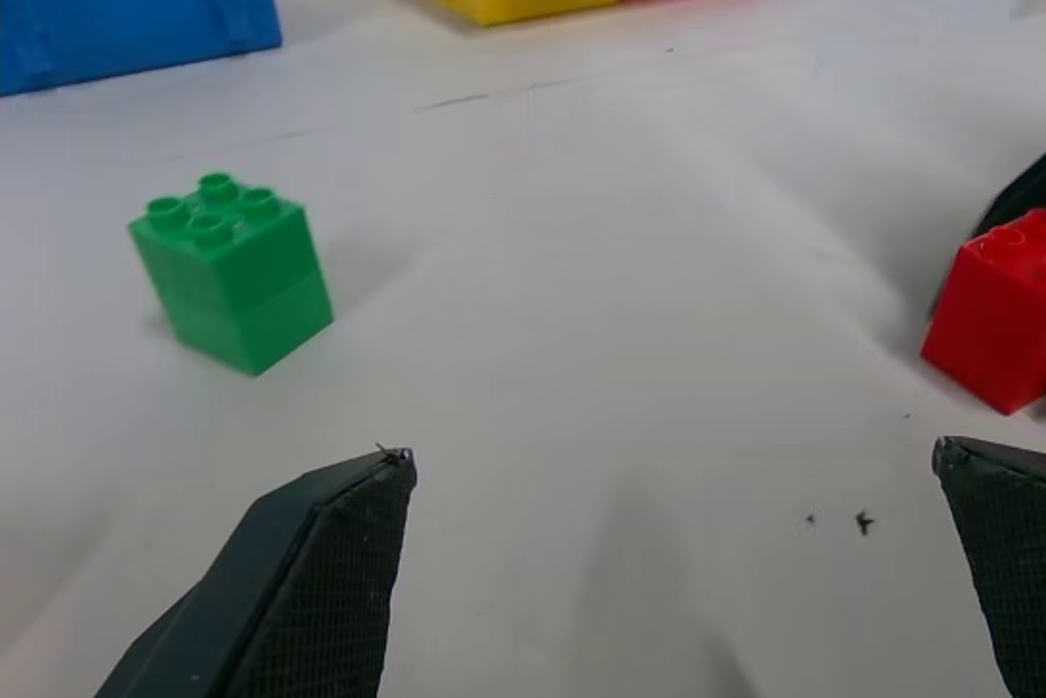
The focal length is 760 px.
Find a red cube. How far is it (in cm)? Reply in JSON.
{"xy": [1029, 293], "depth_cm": 17.5}
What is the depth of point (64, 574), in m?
0.155
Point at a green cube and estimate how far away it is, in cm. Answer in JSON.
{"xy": [226, 251], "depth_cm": 18.2}
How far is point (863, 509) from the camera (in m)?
0.171
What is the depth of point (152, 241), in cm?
18.6
